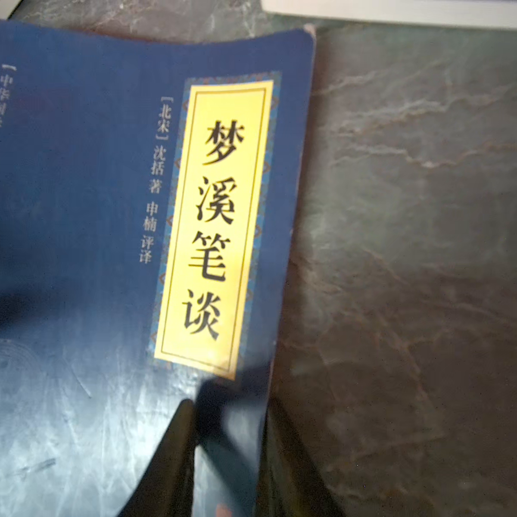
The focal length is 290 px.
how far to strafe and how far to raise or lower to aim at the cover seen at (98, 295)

2.0 inches to the left, 1.0 inches up.

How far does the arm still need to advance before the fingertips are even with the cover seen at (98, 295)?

Around 1.2 inches.

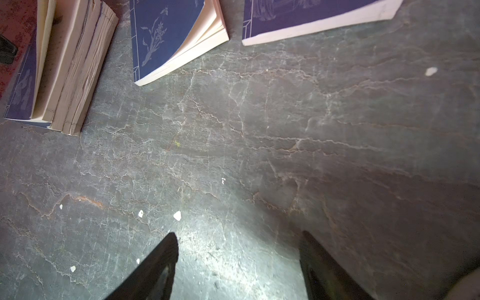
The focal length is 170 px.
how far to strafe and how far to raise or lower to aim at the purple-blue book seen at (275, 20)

1.5 inches to the right, 4.7 inches up.

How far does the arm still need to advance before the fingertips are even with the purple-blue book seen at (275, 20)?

Around 5.6 inches.

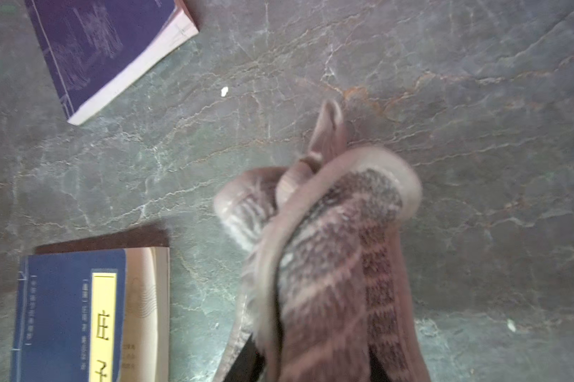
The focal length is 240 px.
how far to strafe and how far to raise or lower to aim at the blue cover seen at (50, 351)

7.5 inches to the left, 3.1 inches down.

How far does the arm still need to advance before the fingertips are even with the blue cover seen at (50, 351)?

Around 2.0 inches.

